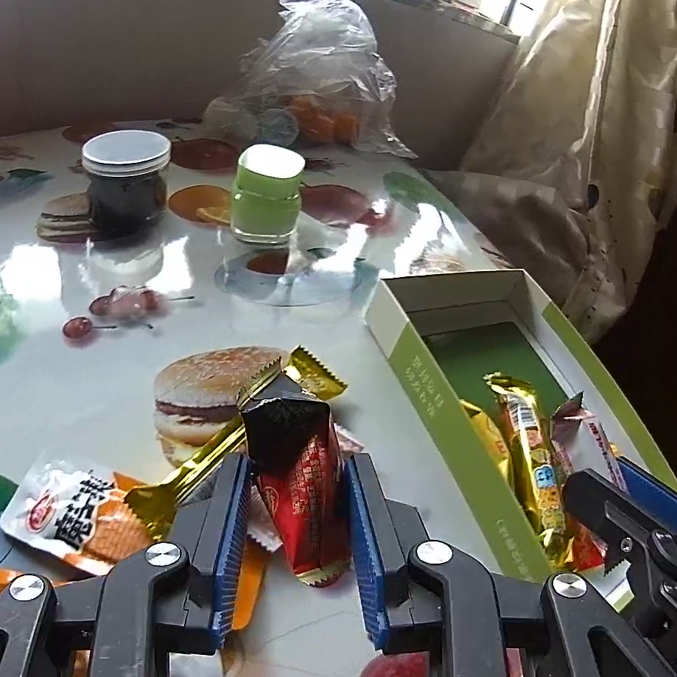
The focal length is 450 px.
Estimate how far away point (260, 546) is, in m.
0.191
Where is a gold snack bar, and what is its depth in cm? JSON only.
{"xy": [535, 471], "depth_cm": 22.2}
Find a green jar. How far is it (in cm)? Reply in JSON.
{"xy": [264, 195], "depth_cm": 31.4}
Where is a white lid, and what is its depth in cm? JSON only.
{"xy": [121, 152], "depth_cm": 29.6}
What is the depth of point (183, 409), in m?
0.234
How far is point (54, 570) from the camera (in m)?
0.163
